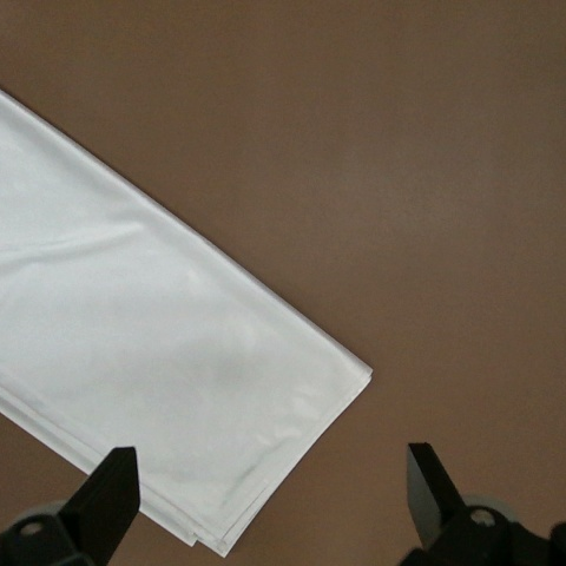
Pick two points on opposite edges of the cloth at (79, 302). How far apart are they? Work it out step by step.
True size: about 32.0 cm
Edge pixels: (0, 412), (153, 201)
Apparent size = sqrt((153 - 0)^2 + (412 - 201)^2) = 261 px
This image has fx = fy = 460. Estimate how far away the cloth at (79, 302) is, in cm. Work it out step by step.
Distance from the camera = focal length * true size / apparent size = 460 * 32.0 / 261 = 56.4 cm
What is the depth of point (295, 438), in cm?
56.5
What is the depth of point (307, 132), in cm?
53.4
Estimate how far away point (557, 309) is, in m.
0.546
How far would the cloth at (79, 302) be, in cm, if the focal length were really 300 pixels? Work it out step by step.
Distance from the camera = focal length * true size / apparent size = 300 * 32.0 / 261 = 36.8 cm
